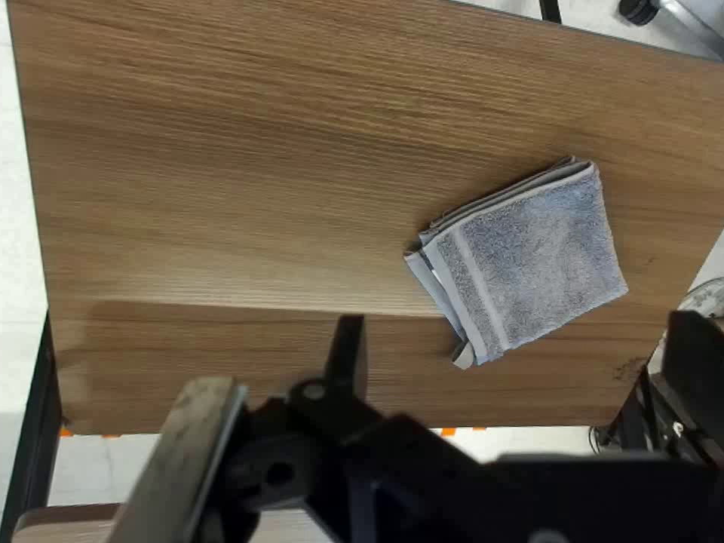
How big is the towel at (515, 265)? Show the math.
Physical size ≈ 17.7 cm
Edge pixels: (436, 303), (608, 221)
Apparent size = √((608 - 436)² + (303 - 221)²) = 191 px
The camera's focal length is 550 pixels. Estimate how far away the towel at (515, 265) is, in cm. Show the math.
Distance = focal length · physical size / apparent size = 550 · 17.7 / 191 = 51.0 cm
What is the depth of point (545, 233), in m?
0.508
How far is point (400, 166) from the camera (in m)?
0.454
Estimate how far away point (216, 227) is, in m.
0.451
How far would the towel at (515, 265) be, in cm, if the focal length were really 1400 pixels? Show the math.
Distance = focal length · physical size / apparent size = 1400 · 17.7 / 191 = 129.7 cm
